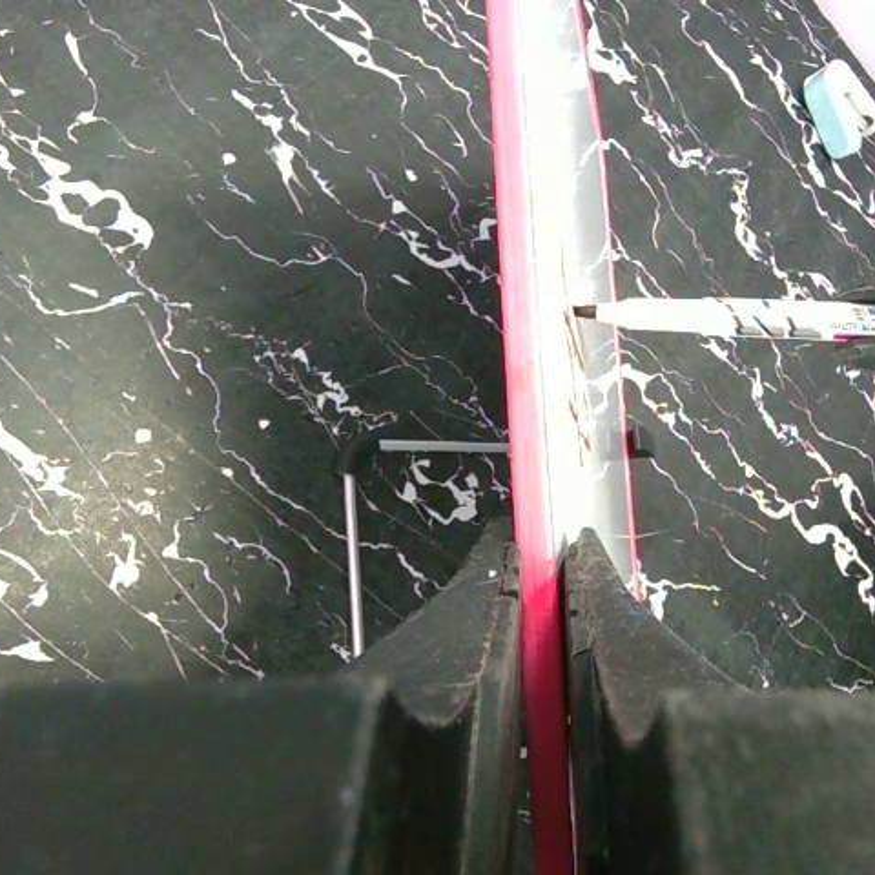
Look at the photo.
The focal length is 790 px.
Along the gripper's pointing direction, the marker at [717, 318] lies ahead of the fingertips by 0.077 meters.
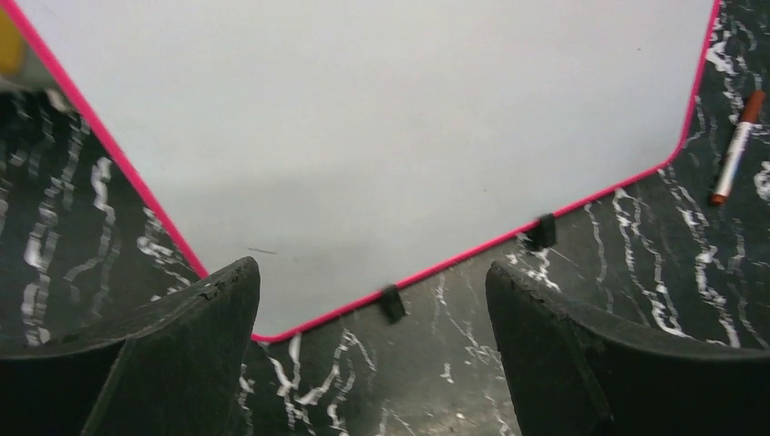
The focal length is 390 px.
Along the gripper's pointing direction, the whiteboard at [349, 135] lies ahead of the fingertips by 0.114 meters.
